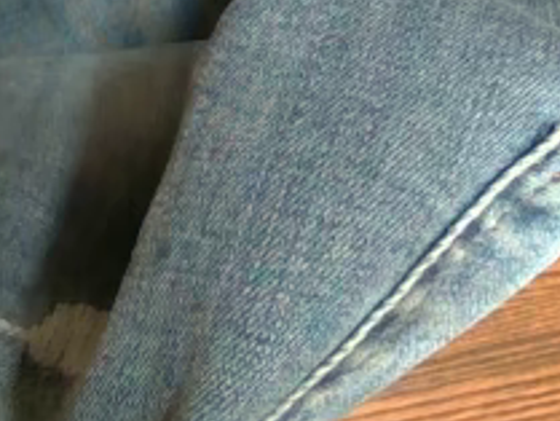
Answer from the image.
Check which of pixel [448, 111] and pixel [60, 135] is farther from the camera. pixel [60, 135]
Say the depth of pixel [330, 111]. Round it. 11 centimeters
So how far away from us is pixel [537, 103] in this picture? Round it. 12 centimeters
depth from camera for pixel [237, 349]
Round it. 11 centimeters
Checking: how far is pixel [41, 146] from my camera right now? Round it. 17 centimeters
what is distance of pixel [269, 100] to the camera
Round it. 12 centimeters
